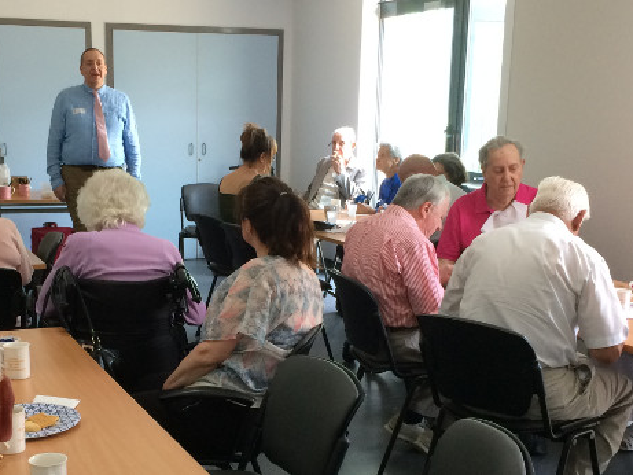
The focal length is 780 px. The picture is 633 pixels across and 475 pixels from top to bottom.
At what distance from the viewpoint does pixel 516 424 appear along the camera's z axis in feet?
9.41

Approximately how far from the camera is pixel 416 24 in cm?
751

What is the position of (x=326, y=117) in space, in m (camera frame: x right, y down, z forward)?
(0.09, -1.25, 8.15)

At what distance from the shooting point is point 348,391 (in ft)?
6.71

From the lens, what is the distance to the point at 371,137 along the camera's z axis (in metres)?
7.77

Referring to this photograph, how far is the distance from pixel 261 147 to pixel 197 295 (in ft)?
8.72

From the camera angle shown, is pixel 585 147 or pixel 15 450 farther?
pixel 585 147

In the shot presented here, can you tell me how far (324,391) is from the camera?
83.0 inches

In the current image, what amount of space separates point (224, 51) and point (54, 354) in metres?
6.24

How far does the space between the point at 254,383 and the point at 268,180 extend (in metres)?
0.72

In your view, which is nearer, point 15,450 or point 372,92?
point 15,450

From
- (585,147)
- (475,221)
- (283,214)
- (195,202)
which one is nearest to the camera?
(283,214)

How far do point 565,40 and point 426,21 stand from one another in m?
2.41

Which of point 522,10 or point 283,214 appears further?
point 522,10

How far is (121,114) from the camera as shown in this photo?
19.2 ft

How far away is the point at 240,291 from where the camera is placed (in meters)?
2.60

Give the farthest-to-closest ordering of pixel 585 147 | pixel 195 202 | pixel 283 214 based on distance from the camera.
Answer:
pixel 195 202 > pixel 585 147 > pixel 283 214

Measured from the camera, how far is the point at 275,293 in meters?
2.61

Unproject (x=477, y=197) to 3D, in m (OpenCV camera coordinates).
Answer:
(0.87, -0.22, 4.36)

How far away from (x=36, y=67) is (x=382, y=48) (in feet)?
11.2

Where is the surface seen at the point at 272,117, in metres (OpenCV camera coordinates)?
(-0.50, -1.35, 8.70)

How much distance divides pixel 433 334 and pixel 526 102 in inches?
122

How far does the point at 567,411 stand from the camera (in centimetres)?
288
